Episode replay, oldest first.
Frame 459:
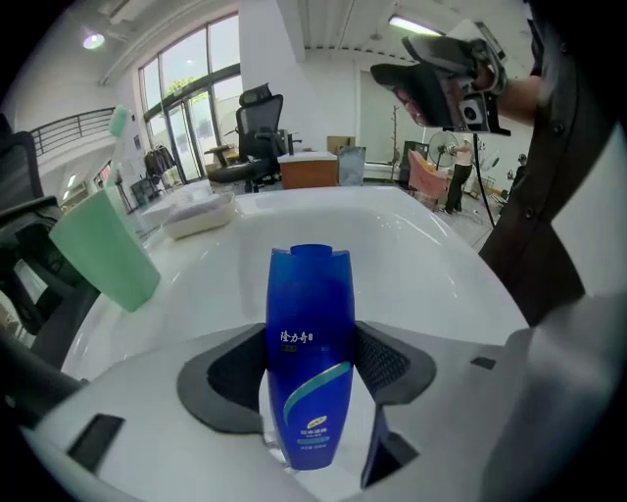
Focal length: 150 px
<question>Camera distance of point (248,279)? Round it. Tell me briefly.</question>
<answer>Approximately 19 cm.</answer>
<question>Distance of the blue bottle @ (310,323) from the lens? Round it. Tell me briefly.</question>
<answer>It's roughly 7 cm from the lens.</answer>
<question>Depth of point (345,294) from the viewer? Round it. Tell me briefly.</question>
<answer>It's about 8 cm away.</answer>
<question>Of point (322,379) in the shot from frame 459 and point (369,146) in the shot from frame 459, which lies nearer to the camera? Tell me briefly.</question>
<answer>That would be point (322,379) in the shot from frame 459.</answer>
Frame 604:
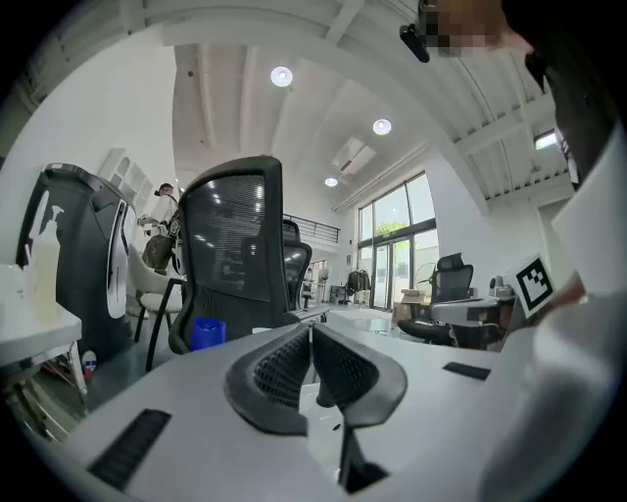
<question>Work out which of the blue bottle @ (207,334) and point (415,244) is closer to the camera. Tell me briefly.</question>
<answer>Should be the blue bottle @ (207,334).</answer>
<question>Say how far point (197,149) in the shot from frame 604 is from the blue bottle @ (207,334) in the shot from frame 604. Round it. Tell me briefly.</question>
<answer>Looks like 731 cm.</answer>
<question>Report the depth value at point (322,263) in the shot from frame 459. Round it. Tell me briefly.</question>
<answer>8 cm, roughly.</answer>
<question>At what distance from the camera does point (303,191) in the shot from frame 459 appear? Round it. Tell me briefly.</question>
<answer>Estimated at 25 cm.</answer>
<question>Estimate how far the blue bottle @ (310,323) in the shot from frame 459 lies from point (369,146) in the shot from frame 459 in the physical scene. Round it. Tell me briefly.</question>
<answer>Looks like 371 cm.</answer>
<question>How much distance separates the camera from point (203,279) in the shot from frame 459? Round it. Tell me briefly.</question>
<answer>13 cm.</answer>
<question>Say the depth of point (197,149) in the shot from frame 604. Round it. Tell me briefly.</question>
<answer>Roughly 434 cm from the viewpoint.</answer>
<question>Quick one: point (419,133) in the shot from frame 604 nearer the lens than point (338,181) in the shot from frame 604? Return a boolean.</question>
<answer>true</answer>
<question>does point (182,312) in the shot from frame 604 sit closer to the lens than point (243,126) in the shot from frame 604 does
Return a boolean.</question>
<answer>true</answer>
